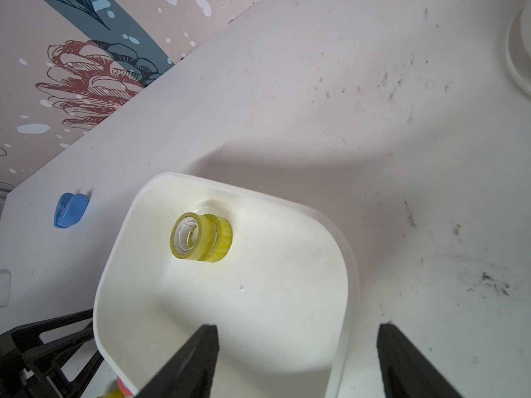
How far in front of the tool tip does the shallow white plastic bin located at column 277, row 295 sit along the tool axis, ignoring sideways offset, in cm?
about 9.8 cm
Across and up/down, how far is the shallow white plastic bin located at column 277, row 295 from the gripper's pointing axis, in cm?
1.8 cm to the left and 8.4 cm down
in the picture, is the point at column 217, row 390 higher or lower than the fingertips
lower
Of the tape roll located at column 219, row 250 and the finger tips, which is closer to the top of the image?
the tape roll located at column 219, row 250
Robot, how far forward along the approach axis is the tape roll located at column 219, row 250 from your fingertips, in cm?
about 13.7 cm
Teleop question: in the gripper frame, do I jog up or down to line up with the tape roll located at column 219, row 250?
down
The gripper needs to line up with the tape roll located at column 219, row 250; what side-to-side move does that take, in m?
0.082 m to the left
